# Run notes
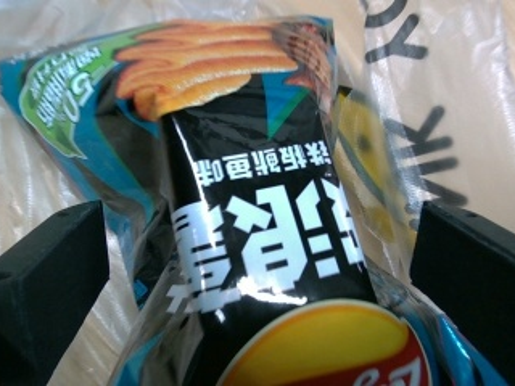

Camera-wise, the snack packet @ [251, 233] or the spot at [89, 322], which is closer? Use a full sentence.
In the depth comparison of the snack packet @ [251, 233] and the spot at [89, 322], the closer one is the snack packet @ [251, 233].
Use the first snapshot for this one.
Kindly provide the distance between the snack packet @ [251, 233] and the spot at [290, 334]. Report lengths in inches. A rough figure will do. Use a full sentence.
As the crow flies, the snack packet @ [251, 233] to the spot at [290, 334] is 1 inch.
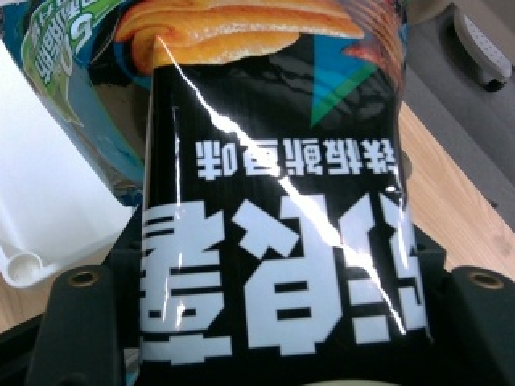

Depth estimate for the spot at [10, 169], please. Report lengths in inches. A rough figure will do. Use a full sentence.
By my estimate, the spot at [10, 169] is 10 inches from the camera.
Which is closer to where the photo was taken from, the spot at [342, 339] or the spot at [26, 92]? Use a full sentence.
Between the spot at [342, 339] and the spot at [26, 92], the one closer to the camera is the spot at [342, 339].
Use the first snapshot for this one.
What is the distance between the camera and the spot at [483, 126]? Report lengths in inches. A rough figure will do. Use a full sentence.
The z-distance from the camera to the spot at [483, 126] is 6 inches.
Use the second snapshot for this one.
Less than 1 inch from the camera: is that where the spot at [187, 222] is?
nope
